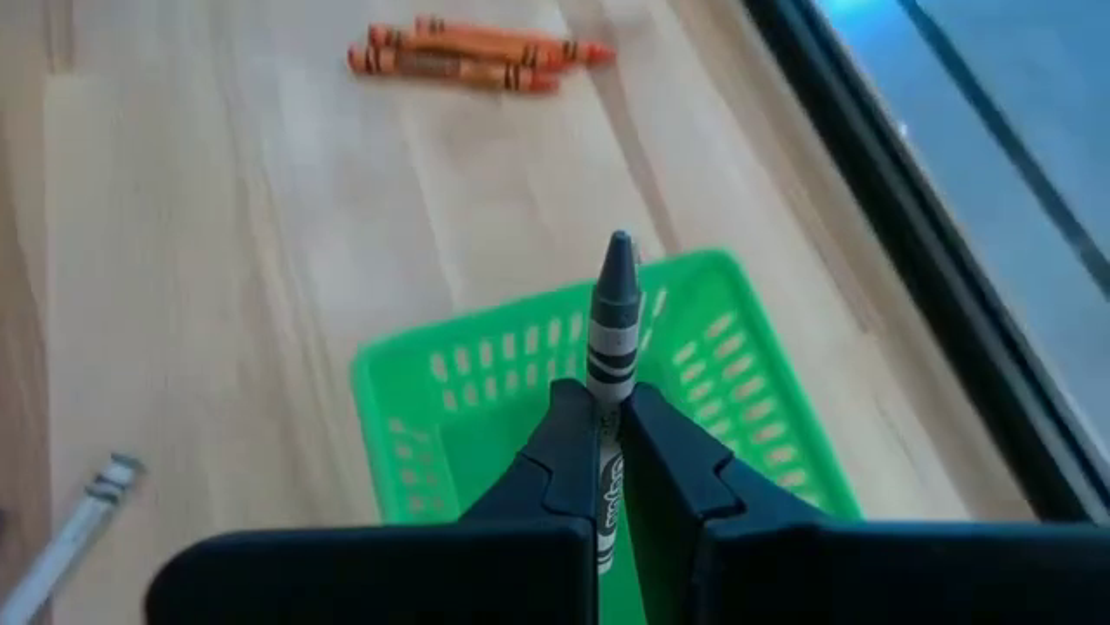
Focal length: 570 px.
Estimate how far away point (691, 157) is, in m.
0.252
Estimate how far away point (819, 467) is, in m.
0.151
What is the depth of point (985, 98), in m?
1.403
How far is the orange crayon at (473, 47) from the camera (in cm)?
25.0
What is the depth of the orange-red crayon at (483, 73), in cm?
24.9
